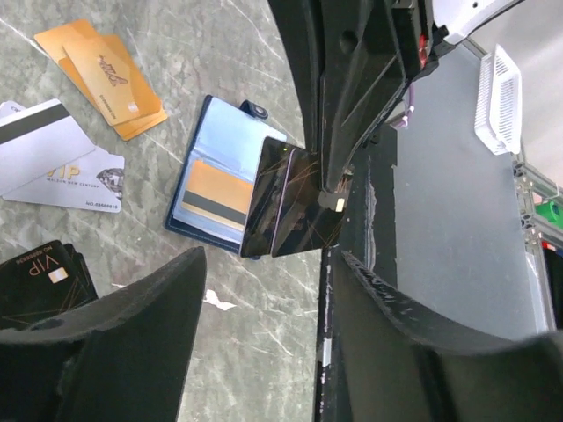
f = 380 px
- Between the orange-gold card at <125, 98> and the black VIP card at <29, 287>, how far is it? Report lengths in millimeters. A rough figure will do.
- 188 mm
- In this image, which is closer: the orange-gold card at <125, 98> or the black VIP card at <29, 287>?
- the black VIP card
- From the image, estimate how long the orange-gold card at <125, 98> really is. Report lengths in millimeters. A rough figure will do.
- 87 mm
